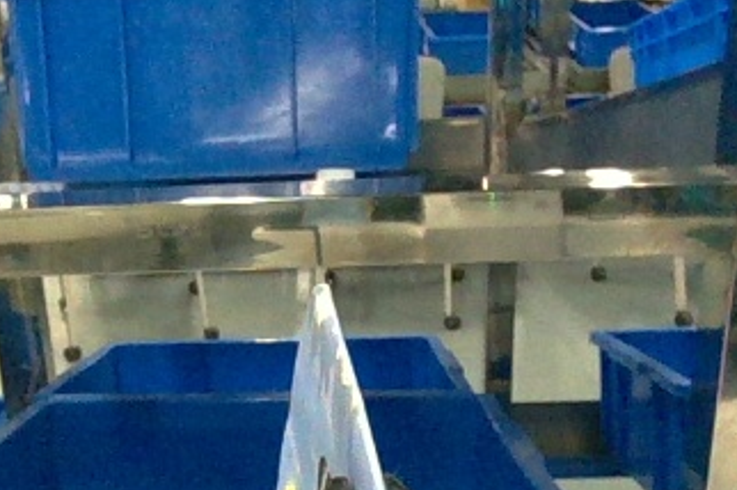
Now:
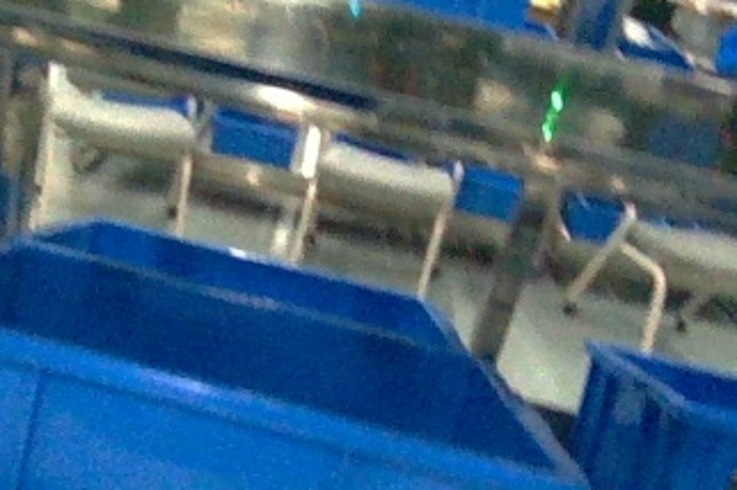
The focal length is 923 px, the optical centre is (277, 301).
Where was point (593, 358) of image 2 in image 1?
[602, 349]
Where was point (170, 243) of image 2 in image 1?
[189, 348]
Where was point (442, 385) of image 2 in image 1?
[453, 426]
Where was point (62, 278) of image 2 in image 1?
[90, 421]
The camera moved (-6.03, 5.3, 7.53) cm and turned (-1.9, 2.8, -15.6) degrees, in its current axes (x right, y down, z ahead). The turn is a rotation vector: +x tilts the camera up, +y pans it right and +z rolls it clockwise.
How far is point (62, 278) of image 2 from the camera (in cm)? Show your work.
Same point in image 1: (90, 421)
Lens distortion: small
Corrected for the turn = (90, 421) rotated by (1.9, -2.8, 15.6) degrees = (22, 330)
Disparity in y = 330 - 278 = 52 px
Pixels from centre = 330 - 301 = 29 px
Depth = (focal length · move down - pixels from centre · move ahead) / disparity = (923 · 5.3 - 29 · 7.53) / 52 = (4891.9 - 218.37) / 52 = 4673.53 / 52 = 89.9 cm
